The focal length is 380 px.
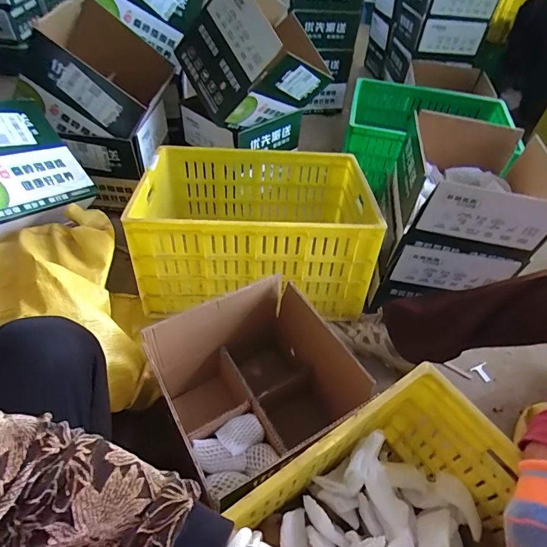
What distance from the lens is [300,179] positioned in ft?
3.279

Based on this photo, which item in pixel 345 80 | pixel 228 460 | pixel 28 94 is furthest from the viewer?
pixel 345 80

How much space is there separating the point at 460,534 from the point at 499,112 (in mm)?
1260

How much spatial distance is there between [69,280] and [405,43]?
1.709m

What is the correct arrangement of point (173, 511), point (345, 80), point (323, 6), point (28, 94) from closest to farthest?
point (173, 511) < point (28, 94) < point (323, 6) < point (345, 80)

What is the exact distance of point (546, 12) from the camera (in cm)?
146.8

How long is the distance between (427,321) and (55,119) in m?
0.948

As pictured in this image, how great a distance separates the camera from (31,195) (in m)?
0.775

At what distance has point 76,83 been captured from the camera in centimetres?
83.2

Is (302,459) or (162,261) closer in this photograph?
(302,459)

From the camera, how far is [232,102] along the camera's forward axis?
3.198ft

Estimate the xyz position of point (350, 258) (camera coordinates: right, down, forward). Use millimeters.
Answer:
(155, -30, 765)

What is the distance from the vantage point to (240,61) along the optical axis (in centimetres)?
94.9

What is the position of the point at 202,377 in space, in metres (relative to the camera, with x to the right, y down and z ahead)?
(-0.147, 0.216, 0.789)

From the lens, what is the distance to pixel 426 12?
1.405 metres

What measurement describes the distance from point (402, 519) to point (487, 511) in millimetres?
156

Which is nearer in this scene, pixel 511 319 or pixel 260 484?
pixel 260 484

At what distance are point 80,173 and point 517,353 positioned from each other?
1111 mm

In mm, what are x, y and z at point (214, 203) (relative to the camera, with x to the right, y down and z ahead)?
(-160, -189, 1039)

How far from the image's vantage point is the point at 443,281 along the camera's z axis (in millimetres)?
812

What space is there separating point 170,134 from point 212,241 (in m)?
0.673

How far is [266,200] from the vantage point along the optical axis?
3.429ft

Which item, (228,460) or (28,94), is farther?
(28,94)
